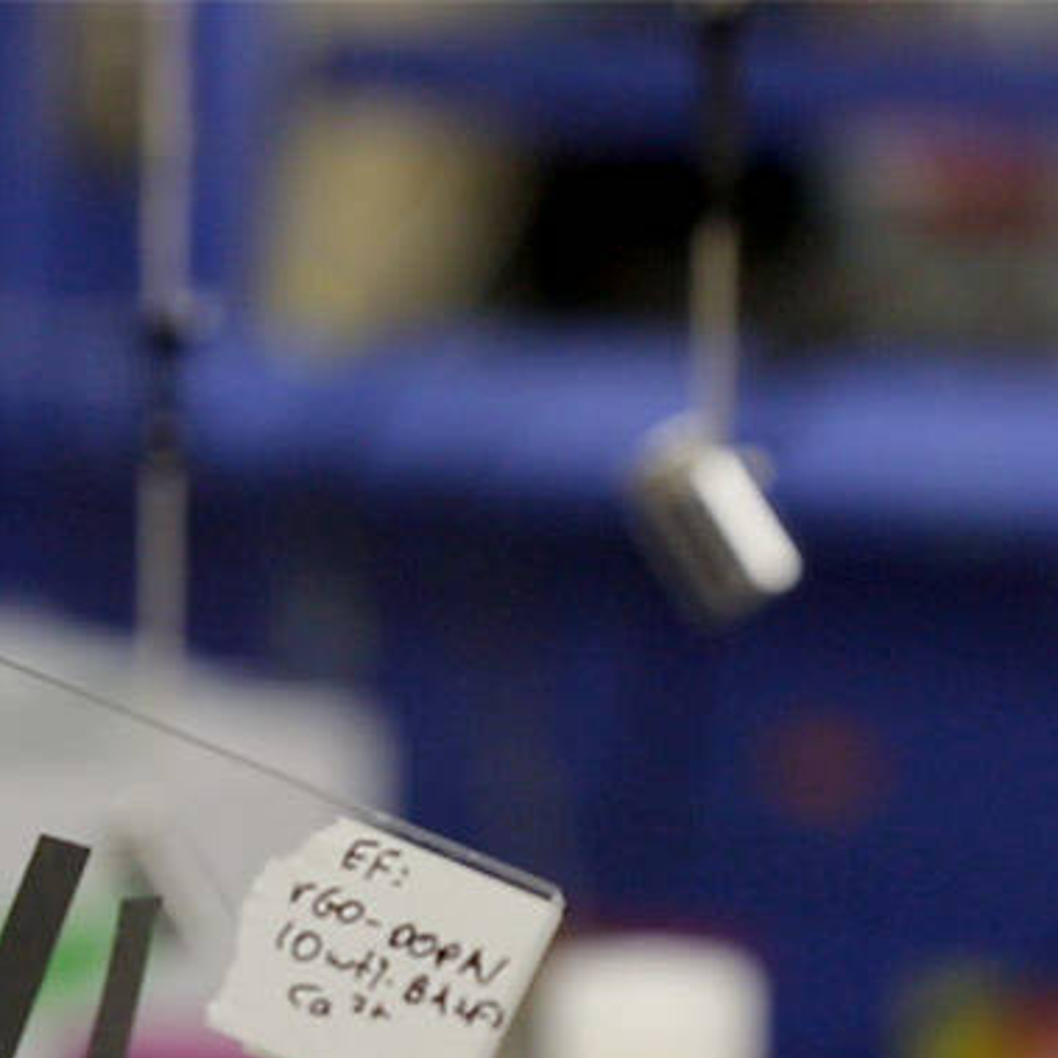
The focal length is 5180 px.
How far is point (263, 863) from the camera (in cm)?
42.4
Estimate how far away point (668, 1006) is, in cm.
54.8
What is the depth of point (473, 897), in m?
0.414
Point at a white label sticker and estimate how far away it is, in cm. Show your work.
Pixel: (381, 970)
Endpoints: (235, 956), (526, 981)
Apparent size = √((526 − 235)² + (981 − 956)²) = 292 px
Actual size ≈ 2.3 cm
Depth = focal length × actual size / apparent size = 5180 × 2.3 / 292 = 40.8 cm
